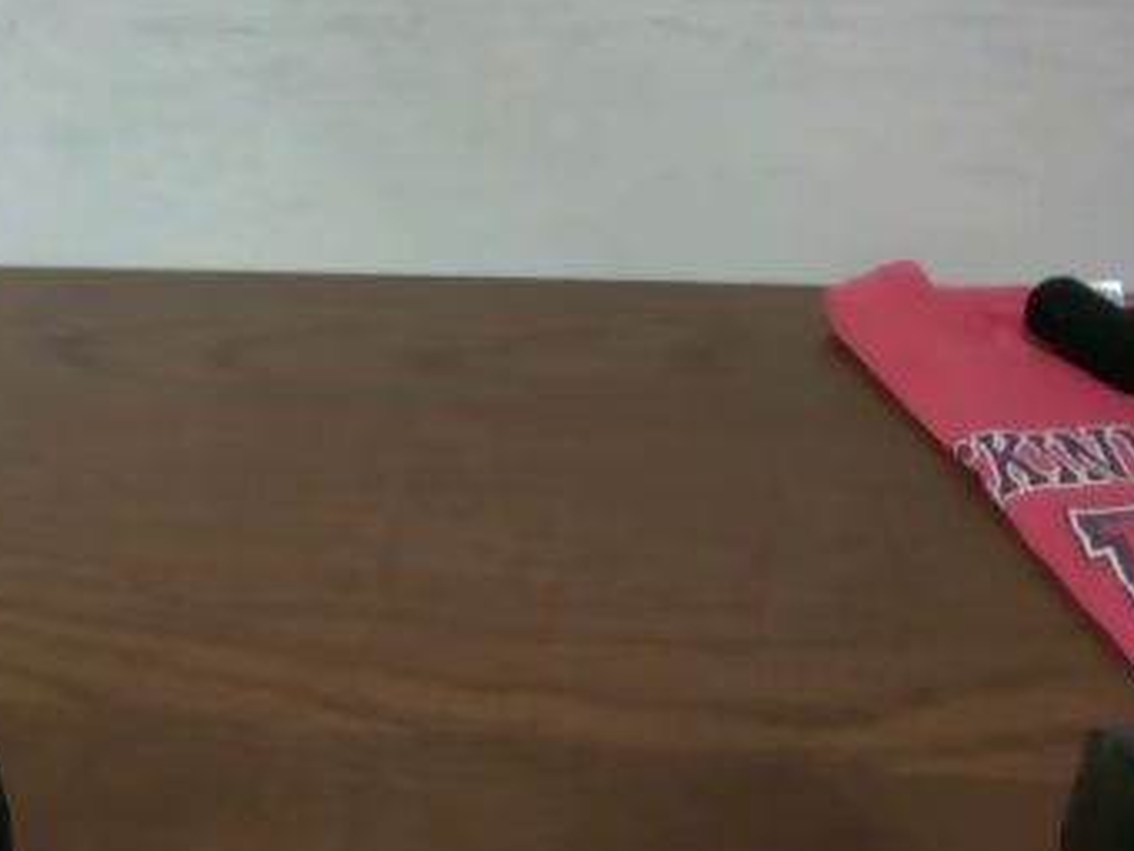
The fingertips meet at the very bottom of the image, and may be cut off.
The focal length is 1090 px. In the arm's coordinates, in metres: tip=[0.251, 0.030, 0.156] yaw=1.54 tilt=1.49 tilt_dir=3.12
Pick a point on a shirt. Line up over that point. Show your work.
Shirt: at (1105, 505)
Going straight down, the gripper lands: below the picture
Offset right in the picture ≈ 0.205 m
Offset up in the picture ≈ 0.274 m
Picture right, in the arm's axes = (cos(yaw), sin(yaw)) = (cos(1.54), sin(1.54)) = (0.031, 1.000)
Picture up, in the arm's axes = (-sin(yaw), cos(yaw)) = (-1.000, 0.031)
Move = offset right × picture right + offset up × picture up = 0.205 × (0.031, 1.000) + 0.274 × (-1.000, 0.031) = (-0.268, 0.213) m
Target = tip + move = (0.251, 0.030) + (-0.268, 0.213) = (-0.017, 0.243) m
Length of the move = √((-0.268)² + 0.213²) = 0.342 m
Lined up to begin with (within 0.02 m)? 0.342 ≥ 0.02, so no
